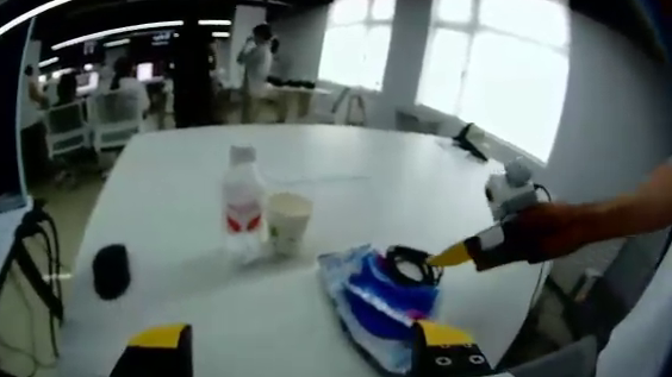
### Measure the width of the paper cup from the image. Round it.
~0.06 meters

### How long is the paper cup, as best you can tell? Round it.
~0.10 meters

